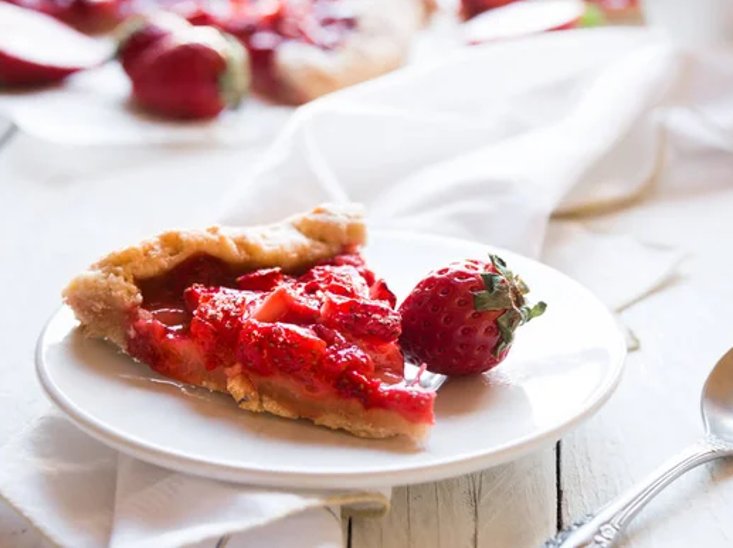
Q: Measure the whole fresh strawberry at <465, 316> to the strawberry pie slice at <263, 319>, straight line. Use metres. Use a full sentence.
A: The whole fresh strawberry at <465, 316> and the strawberry pie slice at <263, 319> are 0.054 metres apart.
Q: distance camera the spot at <254, 452>
Use metres. Use a full sentence.
A: In camera coordinates, the spot at <254, 452> has a depth of 0.403 metres.
Q: In three-dimensional space, how far apart are the white ceramic plate at <331, 458> and the spot at <621, 245>? Use metres. Use a full sentence.
A: The white ceramic plate at <331, 458> and the spot at <621, 245> are 0.205 metres apart.
Q: If you stretched a string from the spot at <357, 371> straight to the spot at <667, 407>, how long would it be? Use metres. Use a full sentence.
A: Measured point to point, the spot at <357, 371> and the spot at <667, 407> are 0.103 metres apart.
Q: I want to know how far the white ceramic plate at <331, 458> is from the camera. Use metres. Use a full sentence.
A: The photo places the white ceramic plate at <331, 458> at a depth of 0.402 metres.
Q: Depth of the whole fresh strawberry at <465, 316> from the viewer? Use metres. Use a full sentence.
A: From where the picture was taken, the whole fresh strawberry at <465, 316> is about 0.429 metres away.
Q: How far does the camera sit from the strawberry pie slice at <263, 319>? Use metres. Use a full sentence.
A: The distance from the camera to the strawberry pie slice at <263, 319> is 0.435 metres.
